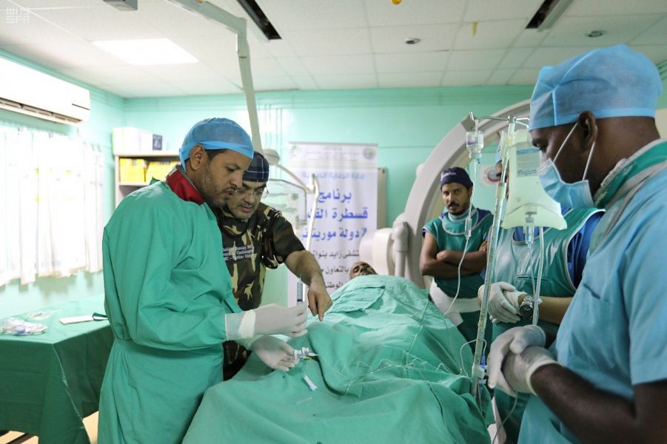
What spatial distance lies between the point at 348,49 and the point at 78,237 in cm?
309

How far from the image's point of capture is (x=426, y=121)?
472 centimetres

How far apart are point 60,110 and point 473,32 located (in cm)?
353

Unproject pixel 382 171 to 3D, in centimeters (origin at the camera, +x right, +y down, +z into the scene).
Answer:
(53, -55, 478)

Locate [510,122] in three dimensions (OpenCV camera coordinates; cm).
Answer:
(49, -28, 122)

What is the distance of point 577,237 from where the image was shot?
1.30m

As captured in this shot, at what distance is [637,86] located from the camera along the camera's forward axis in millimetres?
741

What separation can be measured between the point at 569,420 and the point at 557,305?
68cm

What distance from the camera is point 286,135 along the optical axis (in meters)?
4.96

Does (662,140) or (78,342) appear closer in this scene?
(662,140)

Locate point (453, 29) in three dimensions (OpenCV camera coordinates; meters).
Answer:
(0.88, -1.41, 3.23)

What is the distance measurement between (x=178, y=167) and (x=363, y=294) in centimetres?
146

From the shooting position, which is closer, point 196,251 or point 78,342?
point 196,251

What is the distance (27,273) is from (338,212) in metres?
2.83

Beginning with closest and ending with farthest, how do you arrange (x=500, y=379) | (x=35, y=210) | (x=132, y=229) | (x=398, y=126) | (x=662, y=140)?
(x=662, y=140)
(x=500, y=379)
(x=132, y=229)
(x=35, y=210)
(x=398, y=126)

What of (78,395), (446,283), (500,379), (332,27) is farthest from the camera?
(332,27)

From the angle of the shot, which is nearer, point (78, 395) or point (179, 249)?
point (179, 249)

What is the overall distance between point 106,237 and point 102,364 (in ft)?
4.36

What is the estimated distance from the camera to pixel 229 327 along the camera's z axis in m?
1.22

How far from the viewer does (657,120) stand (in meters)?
2.67

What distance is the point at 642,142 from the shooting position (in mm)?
730

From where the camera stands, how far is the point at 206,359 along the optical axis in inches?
49.6

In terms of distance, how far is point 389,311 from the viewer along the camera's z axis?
228 cm
